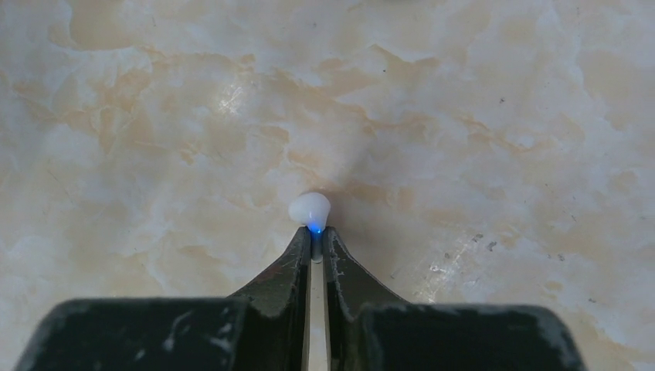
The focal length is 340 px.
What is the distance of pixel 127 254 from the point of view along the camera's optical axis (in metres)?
0.169

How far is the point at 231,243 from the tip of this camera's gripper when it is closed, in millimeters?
44

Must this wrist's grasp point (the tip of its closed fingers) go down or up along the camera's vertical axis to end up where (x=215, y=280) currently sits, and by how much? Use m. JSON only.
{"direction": "down", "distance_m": 0.025}

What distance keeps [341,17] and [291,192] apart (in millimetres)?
80

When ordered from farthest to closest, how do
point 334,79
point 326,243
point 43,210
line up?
point 43,210 → point 334,79 → point 326,243

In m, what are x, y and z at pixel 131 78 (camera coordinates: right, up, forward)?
(-0.095, 0.053, 0.160)

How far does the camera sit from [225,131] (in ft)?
0.511

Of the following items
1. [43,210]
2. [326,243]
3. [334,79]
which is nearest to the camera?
[326,243]

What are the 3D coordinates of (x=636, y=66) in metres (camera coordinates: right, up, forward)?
(0.121, 0.048, 0.130)

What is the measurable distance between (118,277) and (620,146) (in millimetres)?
237

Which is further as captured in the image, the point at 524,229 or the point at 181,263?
the point at 181,263

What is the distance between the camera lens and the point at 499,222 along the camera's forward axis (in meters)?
0.142

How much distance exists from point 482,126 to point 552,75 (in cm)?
3.4

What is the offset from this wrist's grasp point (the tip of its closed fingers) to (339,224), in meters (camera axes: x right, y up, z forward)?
(0.009, 0.004, 0.003)

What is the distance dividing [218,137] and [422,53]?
9.8cm

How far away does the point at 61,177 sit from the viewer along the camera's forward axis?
0.170 m

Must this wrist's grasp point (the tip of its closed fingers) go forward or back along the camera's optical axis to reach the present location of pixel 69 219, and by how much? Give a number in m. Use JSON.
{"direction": "forward", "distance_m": 0.023}

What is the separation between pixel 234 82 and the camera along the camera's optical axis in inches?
6.03

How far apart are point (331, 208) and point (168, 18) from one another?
0.384 feet

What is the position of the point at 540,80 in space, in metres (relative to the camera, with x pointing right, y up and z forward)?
(0.087, 0.044, 0.135)

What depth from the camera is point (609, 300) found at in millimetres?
138

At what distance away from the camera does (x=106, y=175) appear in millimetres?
166

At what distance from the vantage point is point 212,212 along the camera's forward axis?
0.160 m

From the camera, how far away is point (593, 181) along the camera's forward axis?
0.444 feet

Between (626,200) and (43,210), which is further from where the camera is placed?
(43,210)

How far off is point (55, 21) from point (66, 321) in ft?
0.638

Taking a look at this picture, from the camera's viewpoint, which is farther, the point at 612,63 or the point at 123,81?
the point at 123,81
